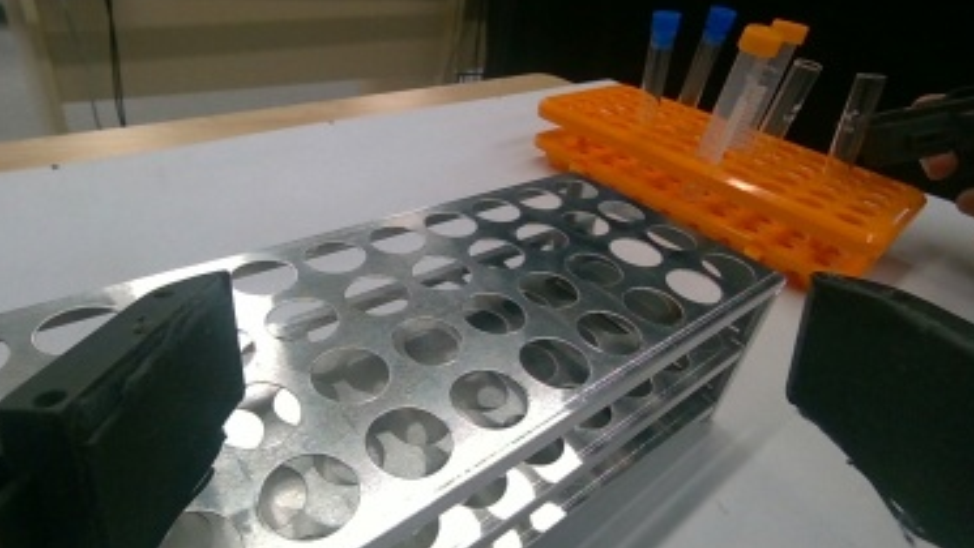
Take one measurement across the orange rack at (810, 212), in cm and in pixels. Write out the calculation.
True size ≈ 23.3 cm
Opposite edges: (556, 128), (886, 246)
Size in the image = √((886 − 556)² + (246 − 128)²) = 350 px
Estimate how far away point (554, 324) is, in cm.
16.1
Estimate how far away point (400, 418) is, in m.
0.128
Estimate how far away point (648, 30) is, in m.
1.303
